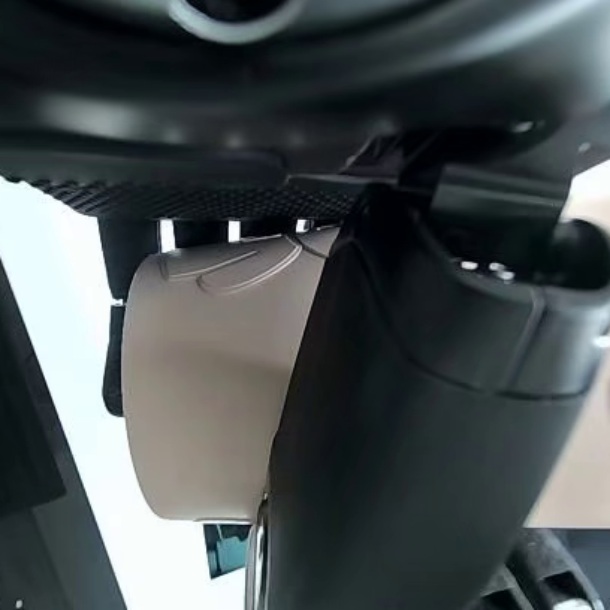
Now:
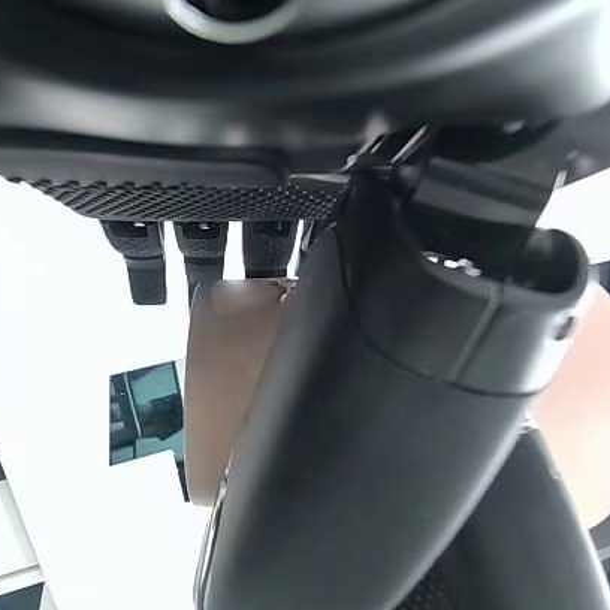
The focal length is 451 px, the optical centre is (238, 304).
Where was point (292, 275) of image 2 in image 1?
hidden
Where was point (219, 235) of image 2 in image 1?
on the gripper
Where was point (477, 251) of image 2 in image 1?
on the gripper
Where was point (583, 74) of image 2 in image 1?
on the gripper
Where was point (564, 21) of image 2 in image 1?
on the gripper
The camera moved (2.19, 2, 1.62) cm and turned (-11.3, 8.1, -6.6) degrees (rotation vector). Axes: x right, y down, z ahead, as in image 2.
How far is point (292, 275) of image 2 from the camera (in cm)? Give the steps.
Match in image 1: hidden, so can't triangulate
Depth ~ 16.5 cm
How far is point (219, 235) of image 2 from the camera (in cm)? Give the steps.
Match in image 1: it moves with the camera, so can't triangulate
Depth ~ 14.2 cm
